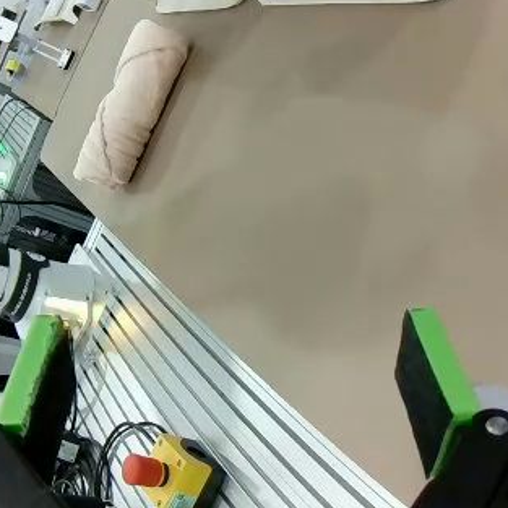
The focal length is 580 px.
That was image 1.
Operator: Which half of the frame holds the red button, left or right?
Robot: left
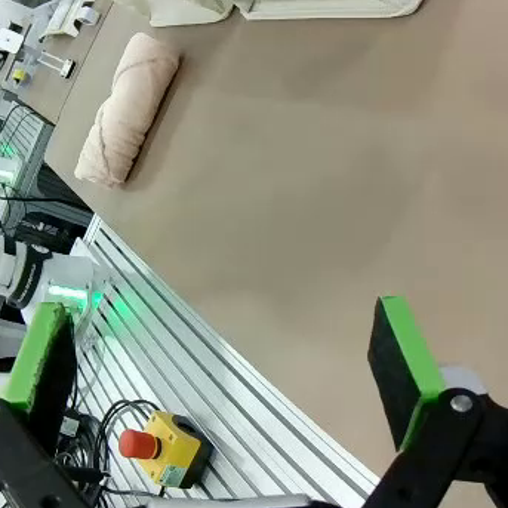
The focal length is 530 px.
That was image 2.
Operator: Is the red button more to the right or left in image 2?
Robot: left
